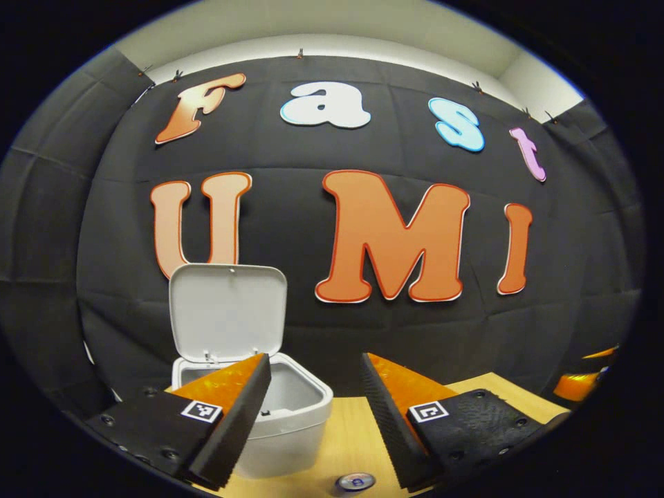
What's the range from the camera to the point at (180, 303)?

27.6 cm

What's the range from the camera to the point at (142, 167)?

44.7 cm

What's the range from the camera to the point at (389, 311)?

47.8 cm

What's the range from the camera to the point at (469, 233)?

47.7 cm

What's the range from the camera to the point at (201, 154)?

45.5 cm

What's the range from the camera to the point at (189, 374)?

25.7 cm

